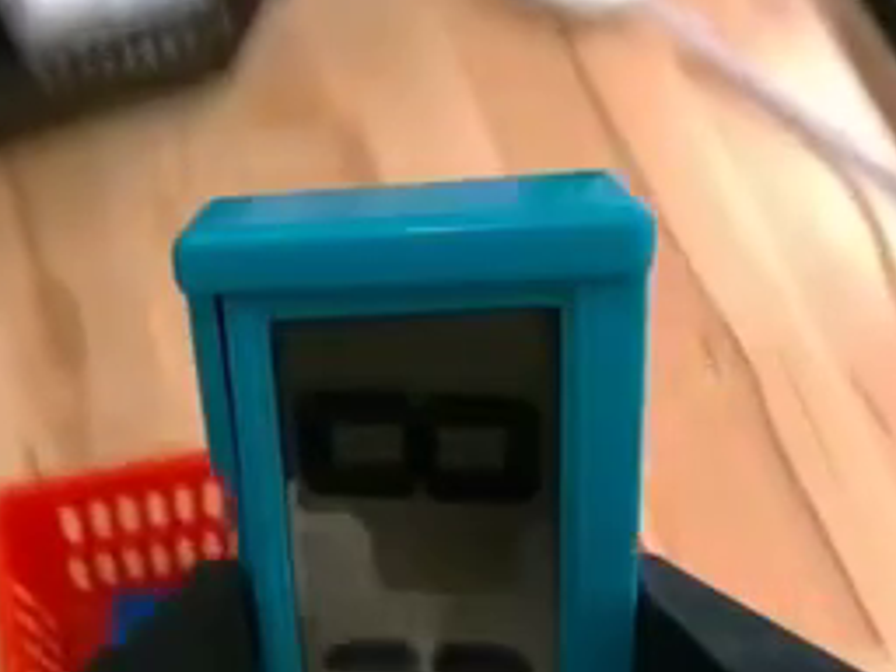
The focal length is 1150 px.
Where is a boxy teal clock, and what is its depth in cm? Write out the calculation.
Position in the image: (414, 313)
Opposite edges: (244, 542), (636, 530)
Size in the image = sqrt((636 - 244)**2 + (542 - 530)**2) = 392 px
Physical size ~ 3.1 cm
Depth = focal length * physical size / size in the image = 1150 * 3.1 / 392 = 9.1 cm
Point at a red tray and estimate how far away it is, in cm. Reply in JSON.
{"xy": [89, 537], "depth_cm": 28.2}
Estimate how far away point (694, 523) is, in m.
0.350
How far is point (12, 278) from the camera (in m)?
0.353
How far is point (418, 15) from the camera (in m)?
0.429
